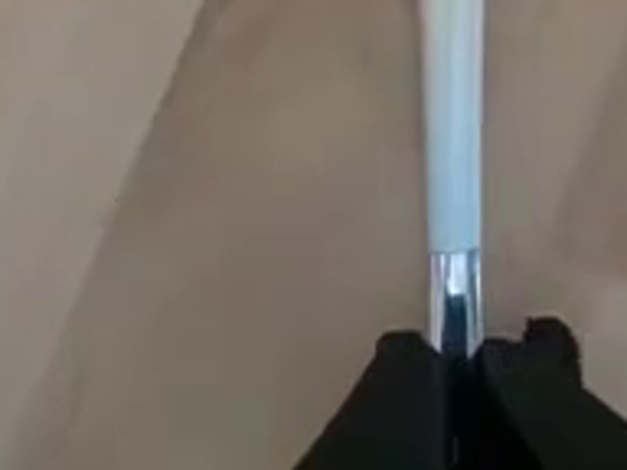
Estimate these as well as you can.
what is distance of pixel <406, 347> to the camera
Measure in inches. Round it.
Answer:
4
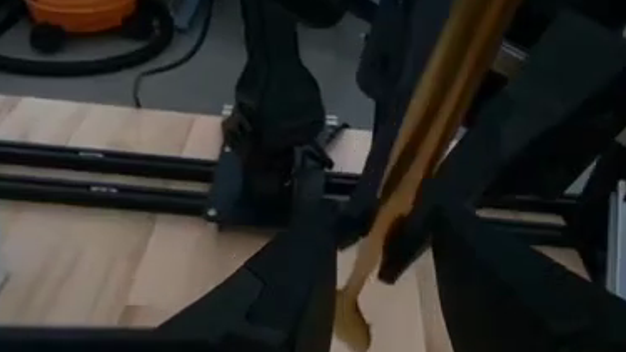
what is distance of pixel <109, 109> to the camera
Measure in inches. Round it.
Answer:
28
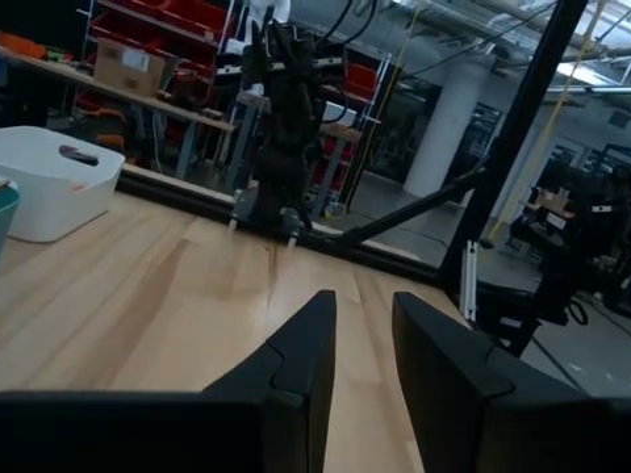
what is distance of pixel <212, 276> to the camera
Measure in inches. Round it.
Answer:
22
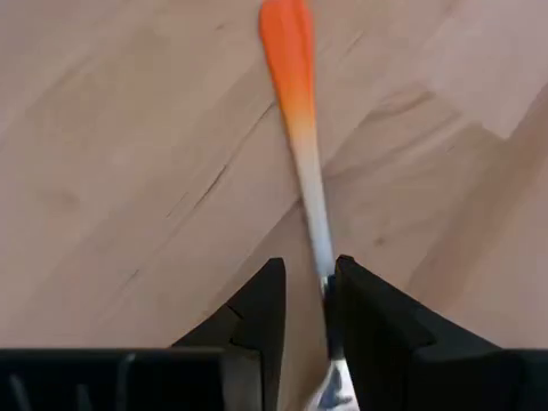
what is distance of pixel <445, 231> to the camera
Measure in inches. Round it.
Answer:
5
